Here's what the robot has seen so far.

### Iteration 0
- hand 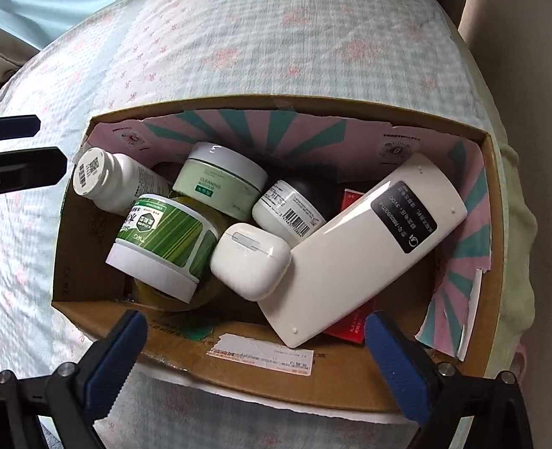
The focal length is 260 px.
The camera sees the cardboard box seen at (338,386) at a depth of 0.12 meters.

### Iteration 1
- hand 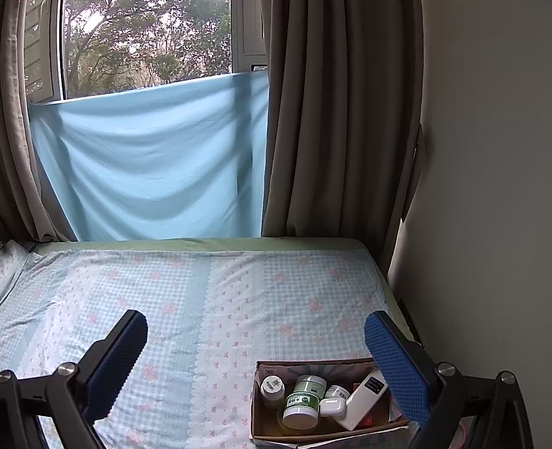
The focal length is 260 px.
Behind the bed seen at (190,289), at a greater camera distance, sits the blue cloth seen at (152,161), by 0.26 meters.
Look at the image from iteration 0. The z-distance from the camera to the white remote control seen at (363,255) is 0.15 meters.
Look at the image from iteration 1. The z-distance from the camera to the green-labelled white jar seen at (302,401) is 0.41 meters.
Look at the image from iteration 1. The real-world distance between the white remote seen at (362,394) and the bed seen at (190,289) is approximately 0.59 meters.
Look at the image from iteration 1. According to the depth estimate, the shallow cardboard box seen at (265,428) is 0.42 meters from the camera.
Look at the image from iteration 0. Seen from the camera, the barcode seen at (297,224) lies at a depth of 0.17 meters.
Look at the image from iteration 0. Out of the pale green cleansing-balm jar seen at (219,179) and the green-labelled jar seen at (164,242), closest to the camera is the green-labelled jar.
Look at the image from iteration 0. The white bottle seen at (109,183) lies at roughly 0.16 meters from the camera.
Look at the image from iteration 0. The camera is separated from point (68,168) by 0.30 meters.
